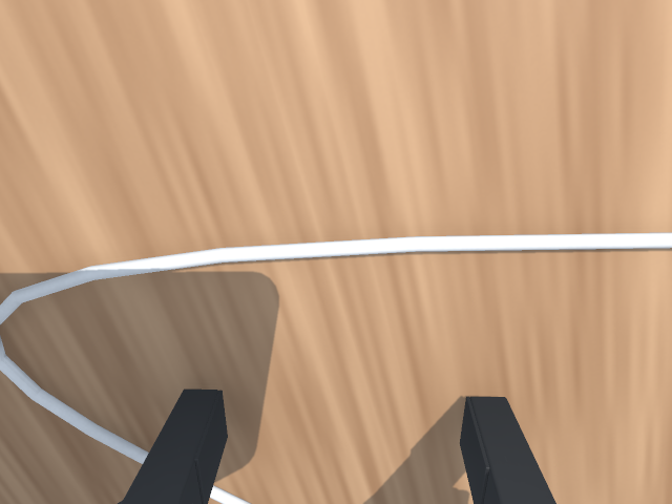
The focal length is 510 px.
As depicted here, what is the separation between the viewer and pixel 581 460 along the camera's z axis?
0.423 ft

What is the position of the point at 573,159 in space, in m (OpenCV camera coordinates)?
(0.044, -0.017, 0.095)

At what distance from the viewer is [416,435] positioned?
127mm

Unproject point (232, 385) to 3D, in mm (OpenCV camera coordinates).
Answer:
(-24, 32, 122)

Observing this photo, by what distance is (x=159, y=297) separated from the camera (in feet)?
0.366

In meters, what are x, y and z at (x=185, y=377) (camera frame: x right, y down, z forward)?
(-0.035, 0.030, 0.121)

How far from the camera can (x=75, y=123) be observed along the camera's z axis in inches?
3.74

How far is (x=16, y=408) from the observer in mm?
127

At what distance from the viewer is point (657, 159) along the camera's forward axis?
94mm

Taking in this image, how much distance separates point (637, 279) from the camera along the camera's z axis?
0.347 ft

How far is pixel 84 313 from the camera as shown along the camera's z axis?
0.374 ft

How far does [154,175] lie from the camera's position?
0.325ft
